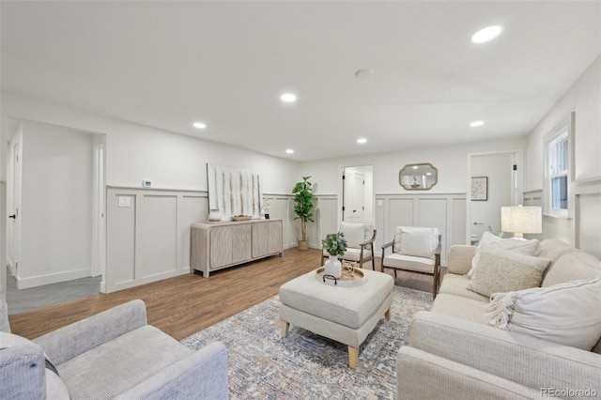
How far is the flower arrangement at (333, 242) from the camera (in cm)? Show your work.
Edges: (322, 244), (347, 244)
Physical size ≈ 24.3 cm
Apparent size = 347 - 322 = 25 px
Focal length ≈ 240 px
Distance = focal length * physical size / apparent size = 240 * 24.3 / 25 = 233.3 cm
